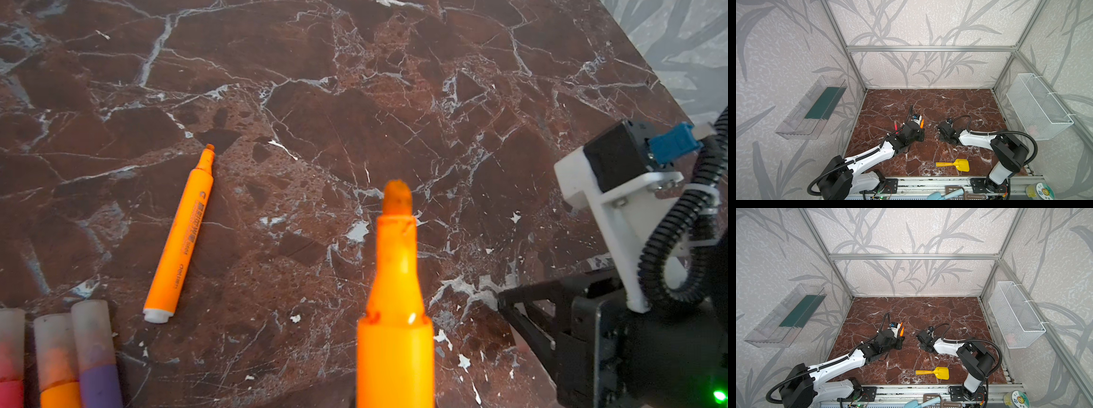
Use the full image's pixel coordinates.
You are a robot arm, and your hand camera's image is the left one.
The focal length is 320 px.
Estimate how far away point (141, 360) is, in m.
0.19
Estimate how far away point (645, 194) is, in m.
0.17
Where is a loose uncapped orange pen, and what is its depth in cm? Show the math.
Position in the image: (181, 236)
Endpoints: (154, 322), (214, 150)
Apparent size = sqrt((214 - 154)^2 + (322 - 150)^2) = 182 px
Actual size: about 11.9 cm
Distance = focal length * actual size / apparent size = 320 * 11.9 / 182 = 20.9 cm
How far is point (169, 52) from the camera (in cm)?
27.1
